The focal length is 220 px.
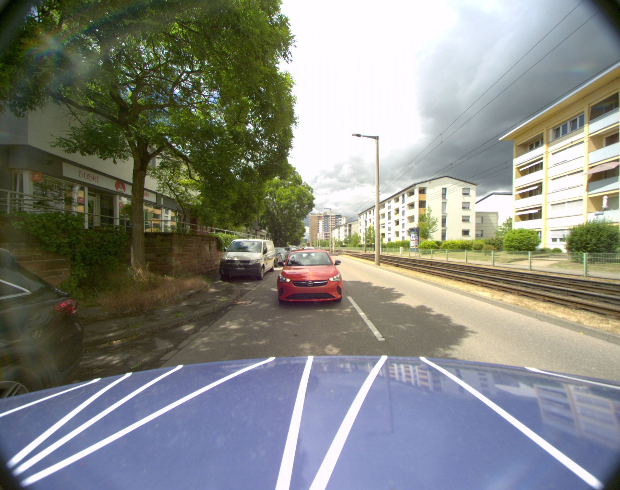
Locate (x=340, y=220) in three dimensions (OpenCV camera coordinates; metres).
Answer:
(6.29, -5.69, 46.94)

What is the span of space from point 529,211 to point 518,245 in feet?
22.9

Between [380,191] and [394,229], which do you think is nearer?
[380,191]

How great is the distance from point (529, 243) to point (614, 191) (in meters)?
6.27

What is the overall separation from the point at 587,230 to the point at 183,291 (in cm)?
2140

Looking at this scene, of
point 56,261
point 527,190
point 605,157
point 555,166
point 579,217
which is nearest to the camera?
point 56,261

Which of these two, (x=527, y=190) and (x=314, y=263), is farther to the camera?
(x=527, y=190)

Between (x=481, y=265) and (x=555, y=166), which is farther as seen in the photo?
(x=555, y=166)

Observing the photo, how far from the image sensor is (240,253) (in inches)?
399

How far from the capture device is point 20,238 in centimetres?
365

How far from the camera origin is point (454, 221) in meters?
42.8

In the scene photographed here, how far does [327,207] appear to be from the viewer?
47.5m

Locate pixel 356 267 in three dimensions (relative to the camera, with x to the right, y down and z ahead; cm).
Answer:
(309, 135, 1496)

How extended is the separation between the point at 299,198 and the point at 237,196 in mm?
25600

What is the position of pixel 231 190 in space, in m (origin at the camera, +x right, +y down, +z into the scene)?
(-1.88, -1.34, 5.14)

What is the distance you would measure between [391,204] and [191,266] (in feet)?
178

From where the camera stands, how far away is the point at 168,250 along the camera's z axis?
7.70 metres

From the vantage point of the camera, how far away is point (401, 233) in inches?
1949

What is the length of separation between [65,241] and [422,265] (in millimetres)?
17616

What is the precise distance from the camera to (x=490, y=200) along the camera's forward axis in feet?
153

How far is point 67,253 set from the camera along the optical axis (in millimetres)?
4317

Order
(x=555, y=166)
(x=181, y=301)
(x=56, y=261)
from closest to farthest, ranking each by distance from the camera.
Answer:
1. (x=56, y=261)
2. (x=181, y=301)
3. (x=555, y=166)

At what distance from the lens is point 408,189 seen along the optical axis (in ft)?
151
